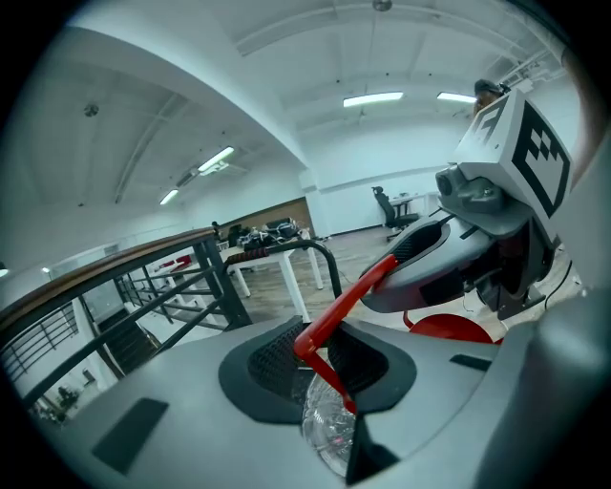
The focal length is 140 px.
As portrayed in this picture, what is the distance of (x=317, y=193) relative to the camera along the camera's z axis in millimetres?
4367

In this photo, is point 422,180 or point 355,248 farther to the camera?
point 422,180

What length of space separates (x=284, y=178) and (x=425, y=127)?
489.3cm

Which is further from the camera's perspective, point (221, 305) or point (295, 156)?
point (295, 156)

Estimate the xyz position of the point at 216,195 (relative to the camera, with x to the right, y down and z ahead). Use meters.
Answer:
(-3.818, -1.963, 5.104)

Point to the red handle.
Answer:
[348,296]

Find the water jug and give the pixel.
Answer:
(328, 435)

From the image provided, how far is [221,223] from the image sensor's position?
547.5cm

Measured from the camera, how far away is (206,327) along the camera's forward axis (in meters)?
1.074

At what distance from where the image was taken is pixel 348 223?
4.652 meters

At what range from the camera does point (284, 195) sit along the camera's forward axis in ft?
15.491

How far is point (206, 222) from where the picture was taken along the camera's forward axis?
5.526 meters

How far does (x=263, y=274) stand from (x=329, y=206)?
2980 millimetres

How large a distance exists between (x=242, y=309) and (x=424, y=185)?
5440 mm

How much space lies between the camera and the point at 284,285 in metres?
2.191

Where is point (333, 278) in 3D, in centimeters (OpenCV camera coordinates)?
(7.7, 11.7, 47.8)

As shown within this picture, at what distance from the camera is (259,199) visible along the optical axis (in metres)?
4.900

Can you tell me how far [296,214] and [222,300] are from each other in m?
4.342

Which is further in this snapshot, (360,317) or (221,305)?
(360,317)
